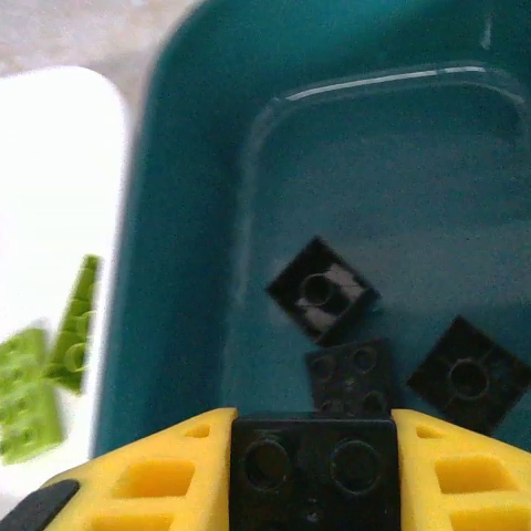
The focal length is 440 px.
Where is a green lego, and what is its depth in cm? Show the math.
Position in the image: (27, 417)
Opposite edges: (10, 338), (32, 456)
Size in the image = √((32 − 10)² + (456 − 338)²) = 120 px
True size ≈ 6.2 cm
Distance from the camera = focal length × true size ÷ size in the image = 440 × 6.2 ÷ 120 = 22.7 cm
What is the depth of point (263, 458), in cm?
7.3
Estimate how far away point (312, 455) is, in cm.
7.2
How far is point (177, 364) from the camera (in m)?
0.173
